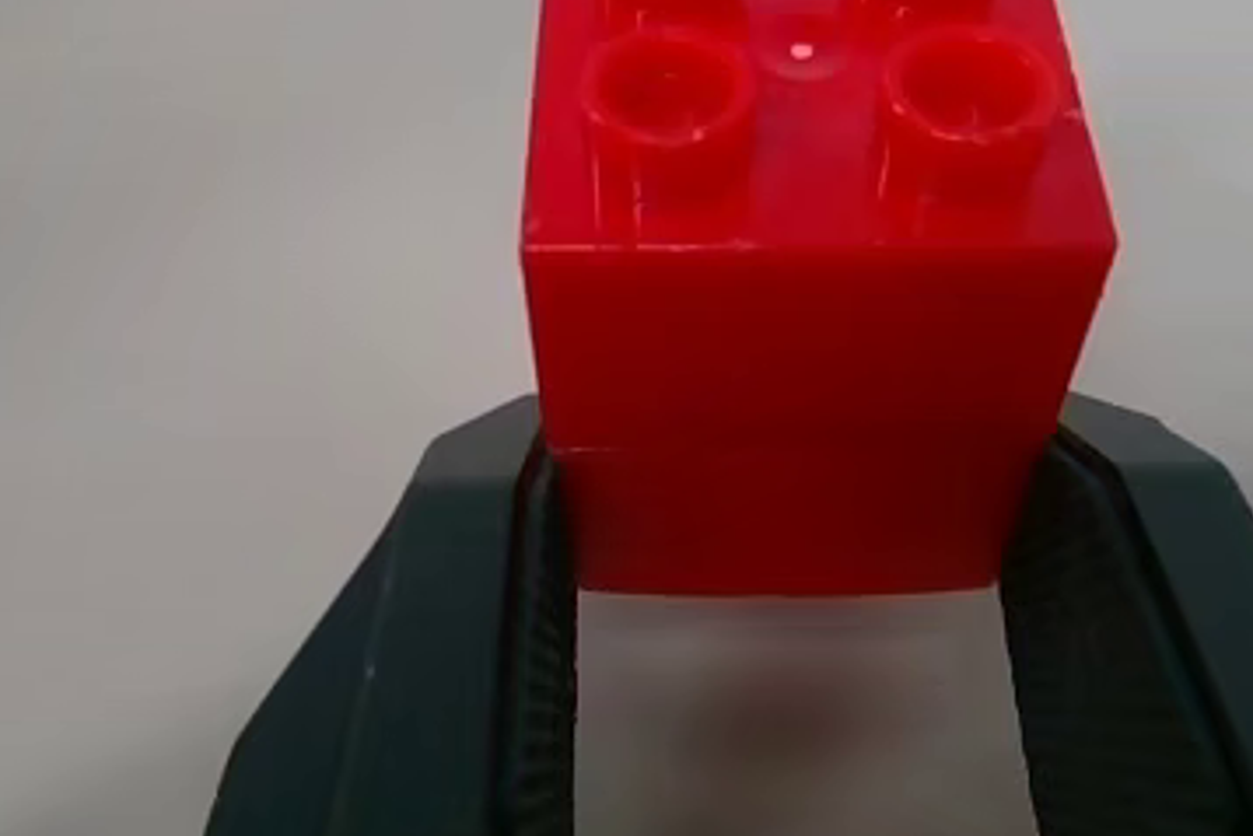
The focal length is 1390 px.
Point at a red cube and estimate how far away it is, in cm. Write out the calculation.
Location: (810, 278)
Edges: (522, 232), (1110, 224)
Size in the image = sqrt((1110 - 522)**2 + (232 - 224)**2) = 588 px
Physical size ~ 3.0 cm
Depth = focal length * physical size / size in the image = 1390 * 3.0 / 588 = 7.1 cm
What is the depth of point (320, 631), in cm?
6.8
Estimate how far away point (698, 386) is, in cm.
7.8
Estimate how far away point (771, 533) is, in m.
0.09
